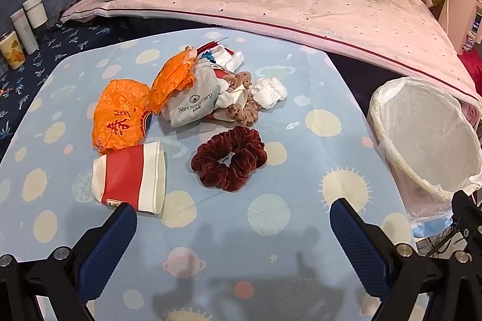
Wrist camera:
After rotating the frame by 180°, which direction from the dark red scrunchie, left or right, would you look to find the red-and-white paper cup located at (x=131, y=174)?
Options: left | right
right
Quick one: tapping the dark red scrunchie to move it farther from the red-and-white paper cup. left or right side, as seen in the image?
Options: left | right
left
